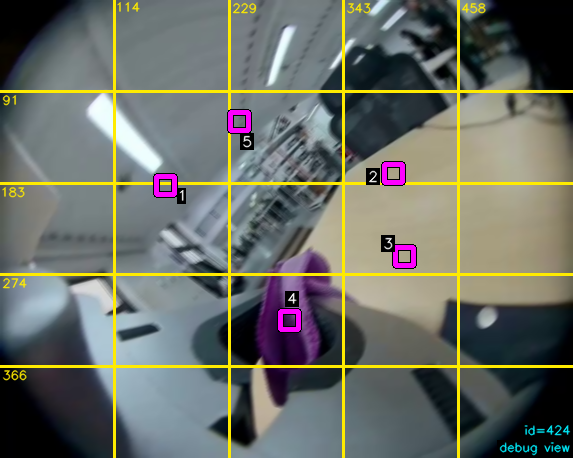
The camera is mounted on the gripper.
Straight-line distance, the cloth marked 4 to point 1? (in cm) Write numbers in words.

three hundred nineteen centimetres

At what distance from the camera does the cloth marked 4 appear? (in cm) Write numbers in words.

eight centimetres

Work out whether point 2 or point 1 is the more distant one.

point 1

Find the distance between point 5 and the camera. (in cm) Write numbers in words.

two hundred sixty-seven centimetres

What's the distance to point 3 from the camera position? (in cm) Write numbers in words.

seventeen centimetres

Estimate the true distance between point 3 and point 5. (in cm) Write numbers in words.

three hundred seventy-seven centimetres

